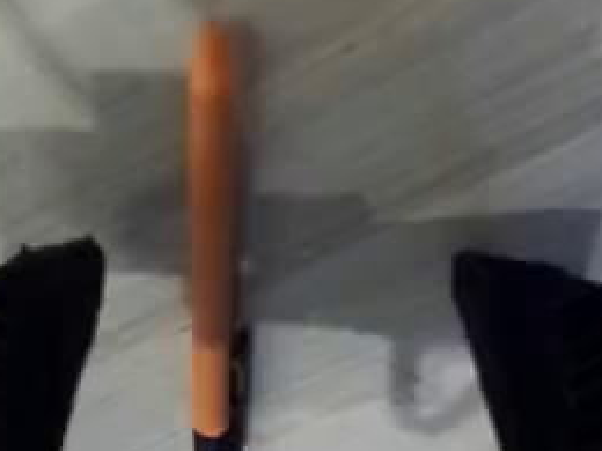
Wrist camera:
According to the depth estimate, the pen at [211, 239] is 19.6 centimetres from the camera.
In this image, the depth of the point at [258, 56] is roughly 18.1 centimetres.
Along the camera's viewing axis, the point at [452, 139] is 18.7 centimetres out.
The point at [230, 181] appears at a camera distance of 19.1 centimetres.
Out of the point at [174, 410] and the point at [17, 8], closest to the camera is the point at [17, 8].
